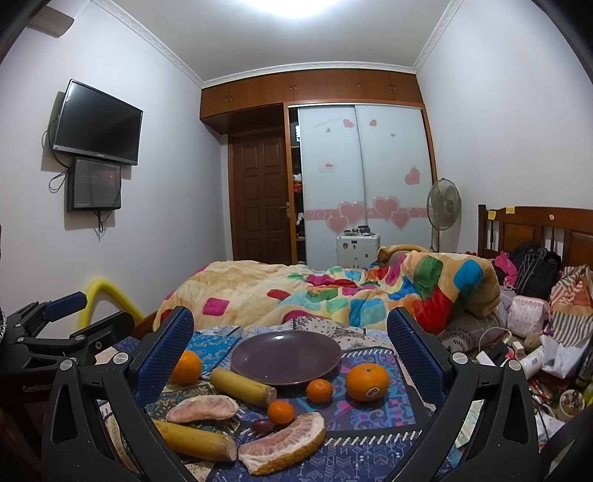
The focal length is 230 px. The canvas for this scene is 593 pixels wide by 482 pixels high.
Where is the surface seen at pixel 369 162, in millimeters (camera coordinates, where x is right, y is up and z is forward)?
(794, 825, 2081)

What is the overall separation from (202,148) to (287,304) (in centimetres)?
239.7

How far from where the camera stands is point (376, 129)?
6.619ft

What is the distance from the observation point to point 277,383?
0.935 feet

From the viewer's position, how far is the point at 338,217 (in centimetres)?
220.5

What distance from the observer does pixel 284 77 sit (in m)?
2.053

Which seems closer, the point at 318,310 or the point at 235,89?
the point at 318,310

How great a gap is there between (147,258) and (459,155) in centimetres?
268.8

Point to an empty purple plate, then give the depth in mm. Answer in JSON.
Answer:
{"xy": [285, 356], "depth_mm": 390}

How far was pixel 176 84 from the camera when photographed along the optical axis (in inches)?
66.59

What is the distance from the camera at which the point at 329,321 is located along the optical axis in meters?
0.599

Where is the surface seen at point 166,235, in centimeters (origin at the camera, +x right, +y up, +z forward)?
(-106.5, 9.2, 178.8)

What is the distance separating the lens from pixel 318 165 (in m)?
2.185

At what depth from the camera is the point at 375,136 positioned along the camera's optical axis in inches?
79.91

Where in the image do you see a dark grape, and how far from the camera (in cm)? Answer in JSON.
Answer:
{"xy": [262, 426], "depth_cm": 20.6}

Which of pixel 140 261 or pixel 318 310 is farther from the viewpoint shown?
pixel 140 261

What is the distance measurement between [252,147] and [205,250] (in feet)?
4.861

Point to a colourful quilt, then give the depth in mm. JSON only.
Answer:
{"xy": [333, 293], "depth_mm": 835}

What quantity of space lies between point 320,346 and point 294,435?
22.8 centimetres

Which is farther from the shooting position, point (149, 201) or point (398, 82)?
point (398, 82)
